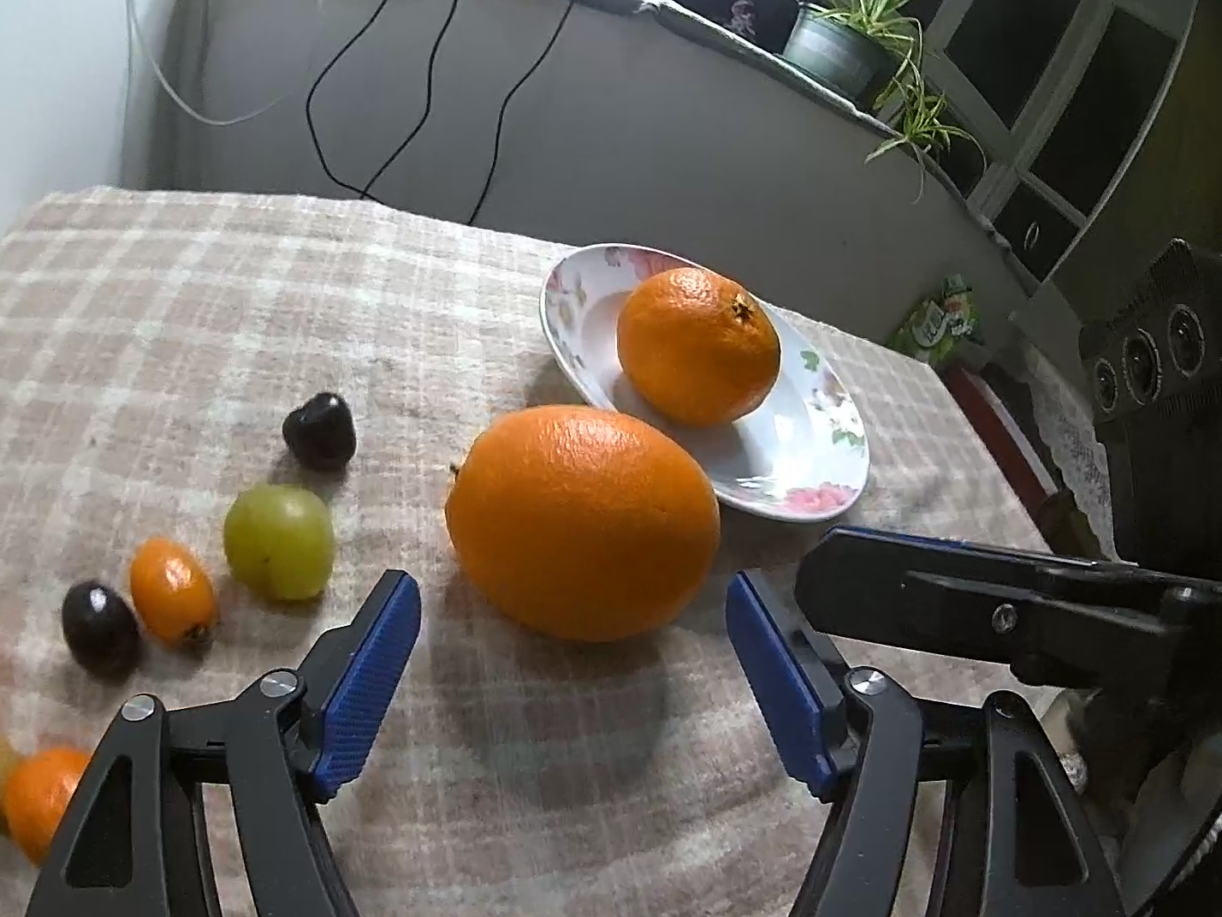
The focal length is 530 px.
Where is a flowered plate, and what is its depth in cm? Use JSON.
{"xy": [795, 462], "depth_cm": 23.9}
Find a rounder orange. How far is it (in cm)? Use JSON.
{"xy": [695, 339], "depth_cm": 19.9}
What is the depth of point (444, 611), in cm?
14.7
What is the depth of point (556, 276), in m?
0.23
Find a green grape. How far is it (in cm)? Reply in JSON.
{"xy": [276, 528], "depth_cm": 12.0}
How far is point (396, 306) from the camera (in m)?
0.23
